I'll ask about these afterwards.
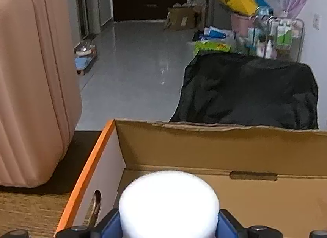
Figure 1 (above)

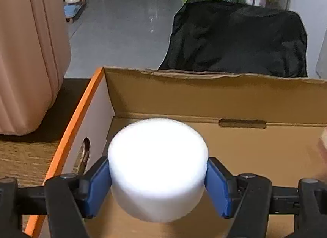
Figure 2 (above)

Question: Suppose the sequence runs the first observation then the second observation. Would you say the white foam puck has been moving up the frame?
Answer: yes

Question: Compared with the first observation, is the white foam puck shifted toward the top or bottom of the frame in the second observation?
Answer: top

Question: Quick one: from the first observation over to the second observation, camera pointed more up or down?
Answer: down

